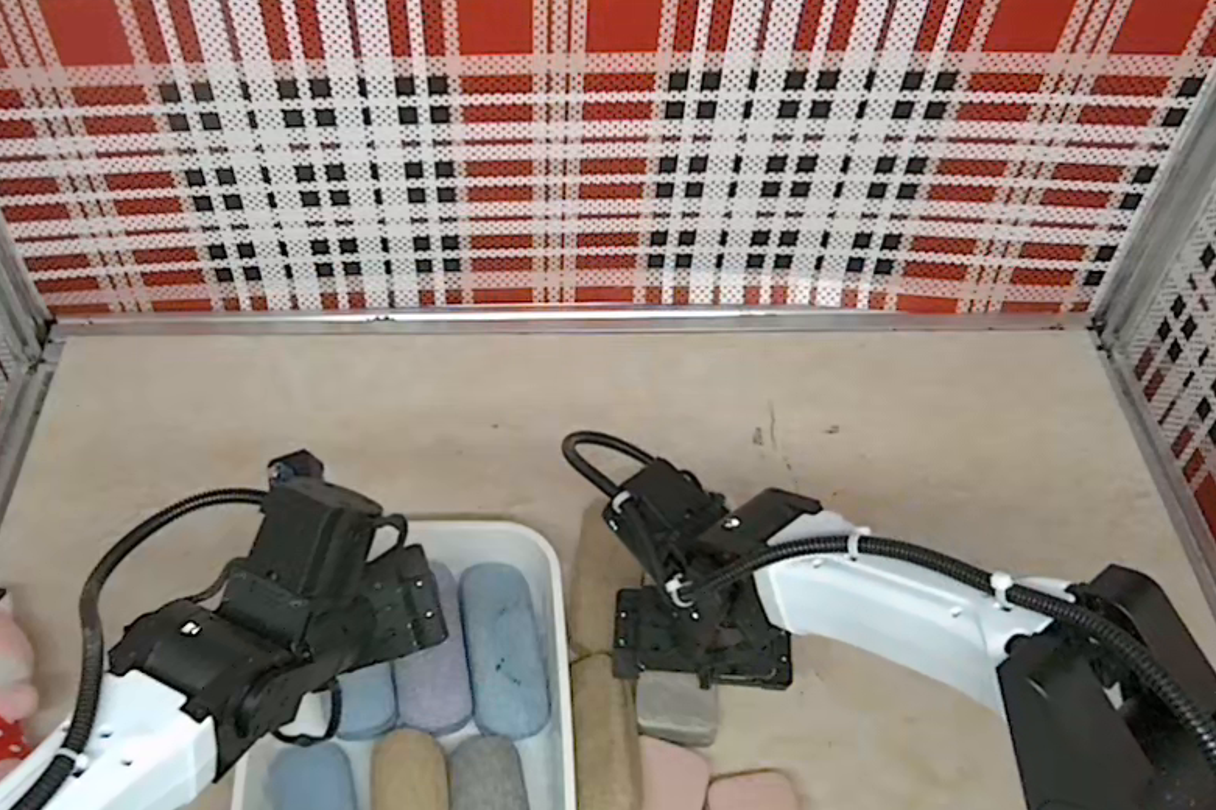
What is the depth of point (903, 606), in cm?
58.8
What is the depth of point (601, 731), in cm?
88.3
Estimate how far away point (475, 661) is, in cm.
94.3
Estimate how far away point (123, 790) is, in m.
0.504
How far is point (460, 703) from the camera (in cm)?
92.2
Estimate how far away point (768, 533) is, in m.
0.674
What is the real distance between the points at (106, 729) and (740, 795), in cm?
52.2
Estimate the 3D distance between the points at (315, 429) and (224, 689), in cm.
61.5
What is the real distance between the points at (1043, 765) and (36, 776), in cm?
45.0
